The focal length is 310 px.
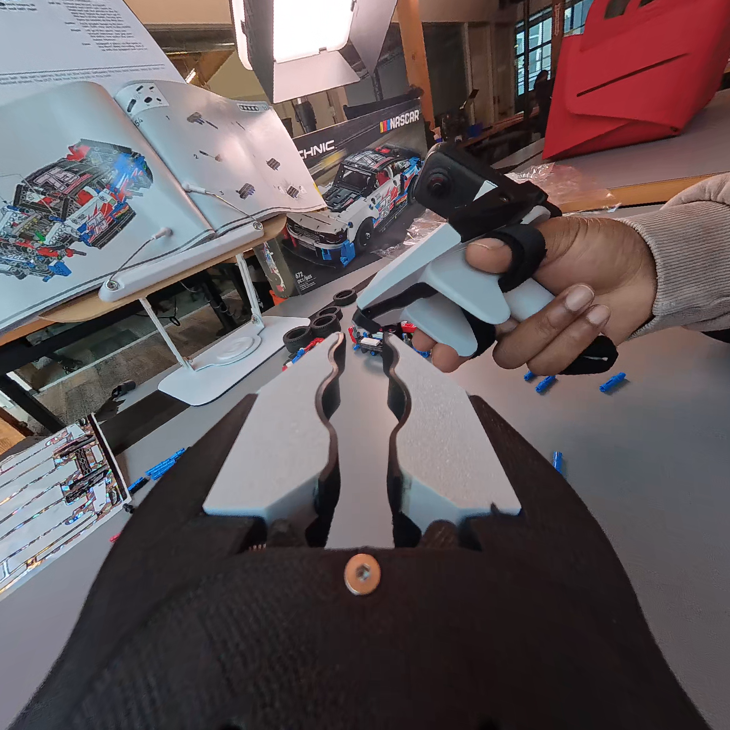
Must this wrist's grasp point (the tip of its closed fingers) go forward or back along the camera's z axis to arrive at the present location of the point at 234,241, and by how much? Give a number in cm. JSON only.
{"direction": "forward", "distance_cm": 25.6}

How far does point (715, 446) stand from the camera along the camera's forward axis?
0.185 m

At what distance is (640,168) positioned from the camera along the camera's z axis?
58.5cm

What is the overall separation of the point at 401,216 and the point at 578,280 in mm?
586

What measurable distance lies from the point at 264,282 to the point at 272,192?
1973mm

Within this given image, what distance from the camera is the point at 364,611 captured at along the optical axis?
0.046 m

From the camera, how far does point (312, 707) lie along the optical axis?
38mm

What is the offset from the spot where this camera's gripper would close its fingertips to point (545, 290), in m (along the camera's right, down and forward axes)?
(0.110, -0.031, 0.034)

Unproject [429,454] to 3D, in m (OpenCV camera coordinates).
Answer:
(0.016, 0.022, 0.076)

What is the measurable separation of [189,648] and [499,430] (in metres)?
0.076

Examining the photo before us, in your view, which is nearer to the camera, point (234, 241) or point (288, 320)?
point (234, 241)

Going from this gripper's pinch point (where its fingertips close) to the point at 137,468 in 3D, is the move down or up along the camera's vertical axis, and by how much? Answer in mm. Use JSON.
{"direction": "down", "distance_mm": 126}

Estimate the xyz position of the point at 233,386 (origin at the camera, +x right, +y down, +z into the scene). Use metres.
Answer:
(-0.179, 0.030, 0.417)

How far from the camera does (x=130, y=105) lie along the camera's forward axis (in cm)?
36.4

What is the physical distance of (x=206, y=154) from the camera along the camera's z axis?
0.399 meters

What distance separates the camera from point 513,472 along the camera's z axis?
72 mm

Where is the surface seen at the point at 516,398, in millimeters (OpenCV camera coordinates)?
(128, 29, 260)

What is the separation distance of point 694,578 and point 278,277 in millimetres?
675

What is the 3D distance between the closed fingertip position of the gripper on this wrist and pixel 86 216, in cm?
38.1

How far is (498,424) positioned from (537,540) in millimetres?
32

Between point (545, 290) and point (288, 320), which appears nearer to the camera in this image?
point (545, 290)

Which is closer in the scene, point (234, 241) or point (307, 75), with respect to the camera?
point (234, 241)

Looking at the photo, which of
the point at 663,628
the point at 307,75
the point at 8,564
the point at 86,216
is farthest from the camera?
the point at 307,75

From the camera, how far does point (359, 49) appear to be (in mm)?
563

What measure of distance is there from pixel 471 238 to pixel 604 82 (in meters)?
0.938

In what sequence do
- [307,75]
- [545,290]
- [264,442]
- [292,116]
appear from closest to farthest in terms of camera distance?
1. [264,442]
2. [545,290]
3. [307,75]
4. [292,116]

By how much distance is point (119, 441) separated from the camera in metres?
0.384
